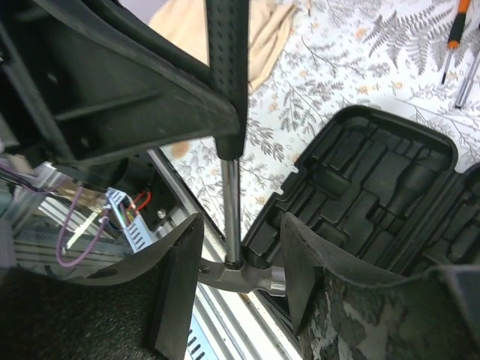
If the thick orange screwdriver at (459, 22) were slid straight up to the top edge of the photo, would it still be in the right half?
Yes
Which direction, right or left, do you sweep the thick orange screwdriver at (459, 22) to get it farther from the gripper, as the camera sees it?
Right
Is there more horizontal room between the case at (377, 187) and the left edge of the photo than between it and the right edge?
Yes
